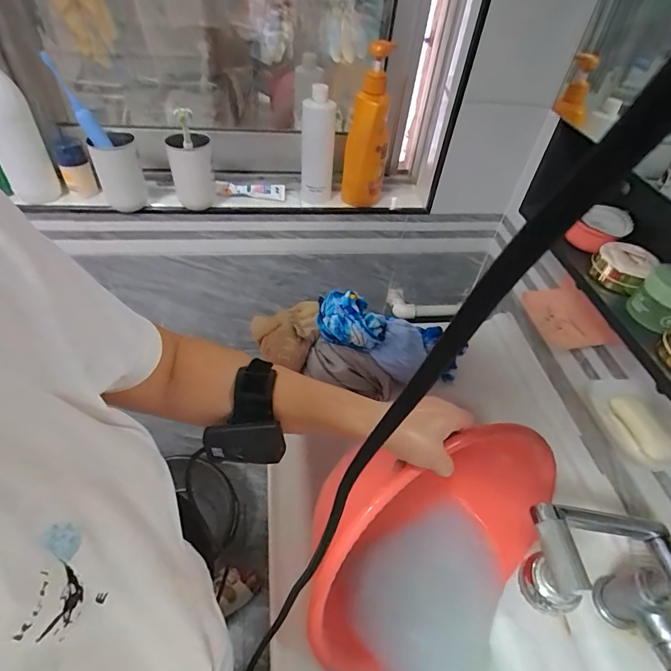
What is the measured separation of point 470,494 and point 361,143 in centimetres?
65.5

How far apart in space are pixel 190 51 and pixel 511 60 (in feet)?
3.887

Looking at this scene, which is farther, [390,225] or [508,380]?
[390,225]

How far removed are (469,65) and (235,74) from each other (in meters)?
1.148

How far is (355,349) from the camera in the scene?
0.670 m

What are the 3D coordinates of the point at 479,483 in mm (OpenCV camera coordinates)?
(215, 222, 621)

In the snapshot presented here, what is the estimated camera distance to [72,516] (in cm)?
24.8

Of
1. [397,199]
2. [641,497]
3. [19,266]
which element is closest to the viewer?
[19,266]

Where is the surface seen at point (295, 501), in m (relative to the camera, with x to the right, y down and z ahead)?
(-0.062, 0.259, 0.646)

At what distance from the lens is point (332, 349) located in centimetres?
68.7

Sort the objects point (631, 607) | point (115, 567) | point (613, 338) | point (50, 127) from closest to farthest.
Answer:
point (115, 567) → point (631, 607) → point (613, 338) → point (50, 127)

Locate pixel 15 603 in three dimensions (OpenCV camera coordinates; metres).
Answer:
(-0.146, 0.122, 0.189)

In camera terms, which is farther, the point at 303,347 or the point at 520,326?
the point at 520,326

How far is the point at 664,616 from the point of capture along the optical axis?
1.484 ft

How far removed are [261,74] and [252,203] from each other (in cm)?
164.1

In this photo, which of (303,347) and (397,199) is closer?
(303,347)

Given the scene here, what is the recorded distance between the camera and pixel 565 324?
681mm

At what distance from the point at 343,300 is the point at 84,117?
50.2 centimetres

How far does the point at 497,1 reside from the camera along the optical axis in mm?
462

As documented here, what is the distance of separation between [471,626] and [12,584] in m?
0.644

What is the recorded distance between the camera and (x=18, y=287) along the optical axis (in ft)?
0.769

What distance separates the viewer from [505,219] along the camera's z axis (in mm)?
904

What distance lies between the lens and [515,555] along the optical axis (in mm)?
609
